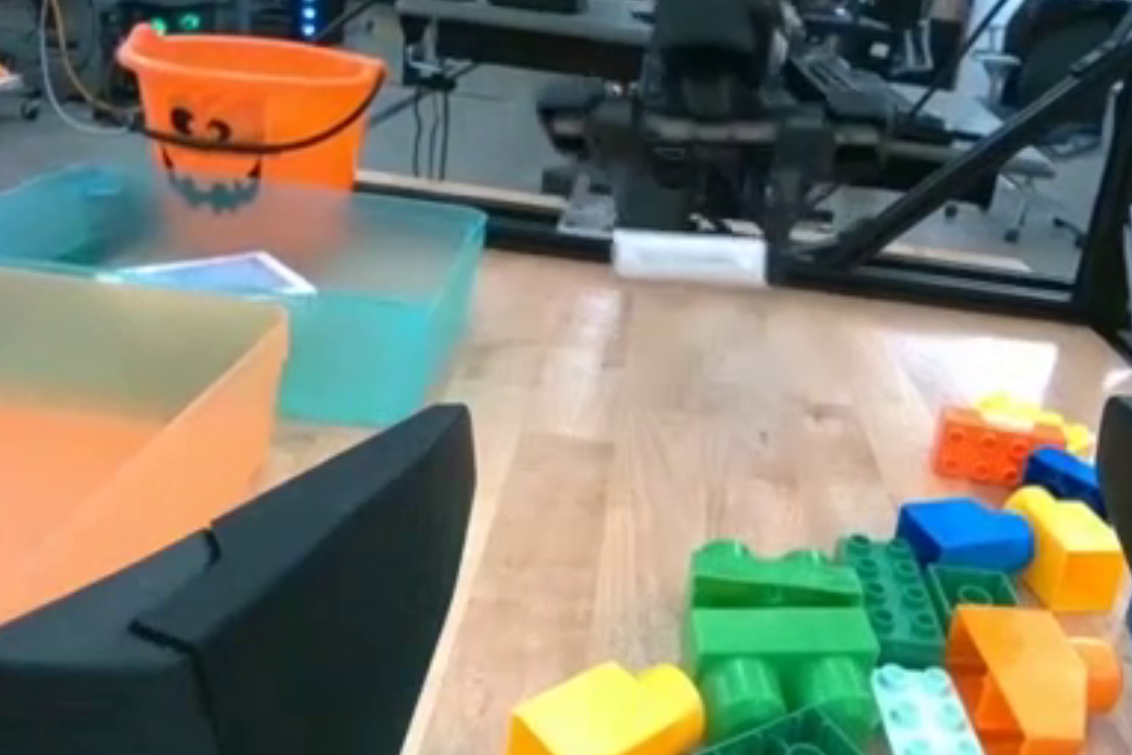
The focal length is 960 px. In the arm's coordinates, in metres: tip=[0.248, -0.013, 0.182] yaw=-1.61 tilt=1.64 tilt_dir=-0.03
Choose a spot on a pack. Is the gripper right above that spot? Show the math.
Pack: pixel (686, 253)
Going straight down, the gripper lands: below the picture
Error right in the picture: about -0.005 m
Error up in the picture: about 0.347 m
Picture right, in the arm's axes = (cos(yaw), sin(yaw)) = (cos(-1.61), sin(-1.61)) = (-0.039, -0.999)
Picture up, in the arm's axes = (-sin(yaw), cos(yaw)) = (0.999, -0.039)
Move = error right * picture right + error up * picture up = -0.005 * (-0.039, -0.999) + 0.347 * (0.999, -0.039) = (0.347, -0.009) m
New position = tip + move = (0.248, -0.013) + (0.347, -0.009) = (0.595, -0.022) m
Distance to move = sqrt(0.347^2 + (-0.009)^2) = 0.347 m
Lined up (within 0.02 m)? 0.347 >= 0.02, so no
